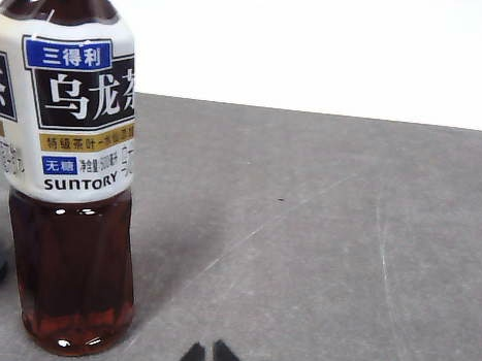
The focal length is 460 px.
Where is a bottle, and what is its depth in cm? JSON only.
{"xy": [59, 54], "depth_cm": 16.9}
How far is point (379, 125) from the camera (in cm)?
66.4
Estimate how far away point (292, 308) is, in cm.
31.6
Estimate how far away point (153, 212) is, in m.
0.40
